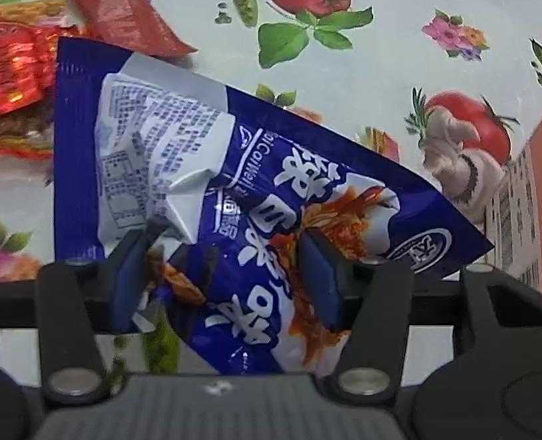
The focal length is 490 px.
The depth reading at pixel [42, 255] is 23 centimeters.
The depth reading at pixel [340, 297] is 10 centimeters.
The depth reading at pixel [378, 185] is 16 centimeters.
